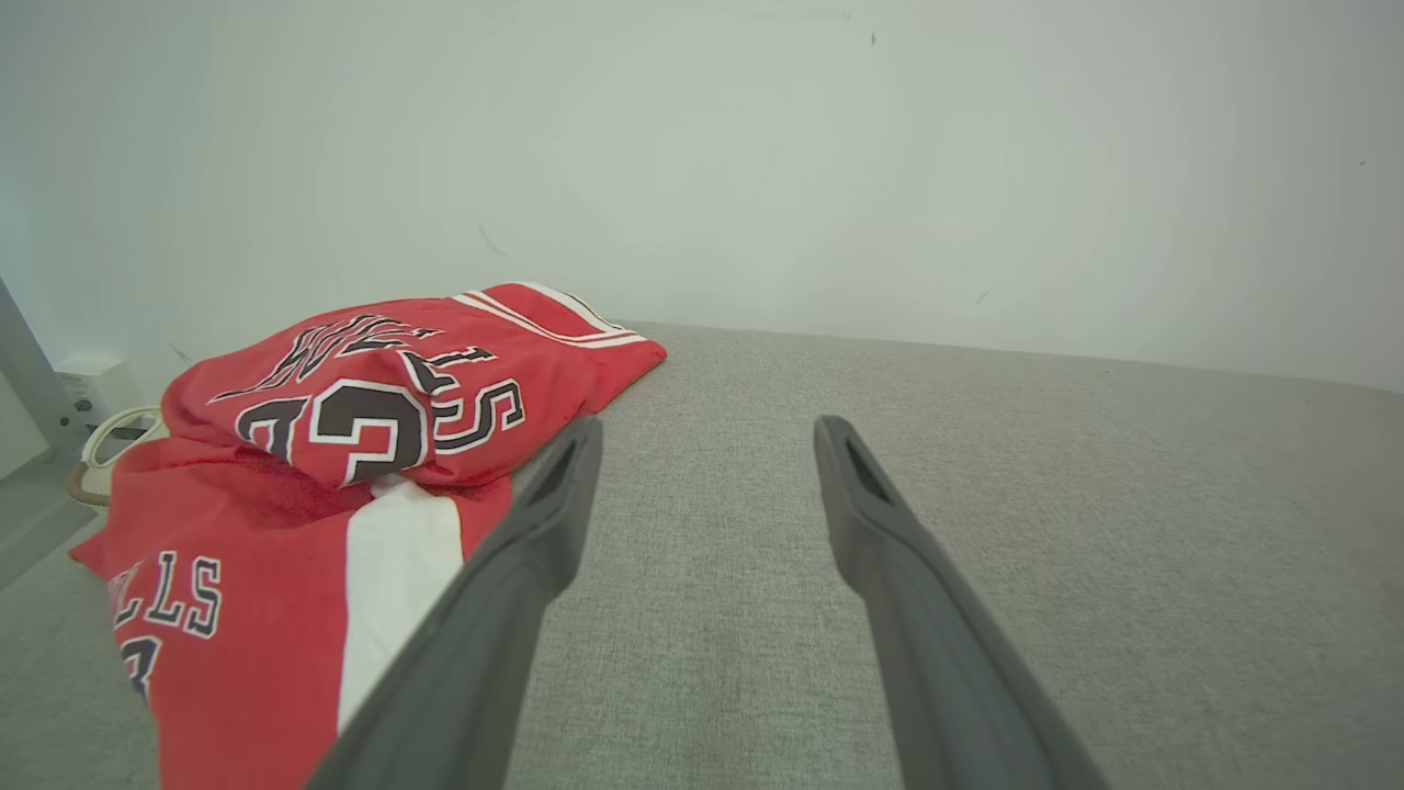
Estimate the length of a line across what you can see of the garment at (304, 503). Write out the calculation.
True size ≈ 25.0 cm
Edges: (142, 695), (487, 289)
Apparent size = √((487 − 142)² + (695 − 289)²) = 533 px
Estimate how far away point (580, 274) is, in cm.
61.0
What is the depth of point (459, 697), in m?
0.058
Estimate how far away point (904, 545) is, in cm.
7.4
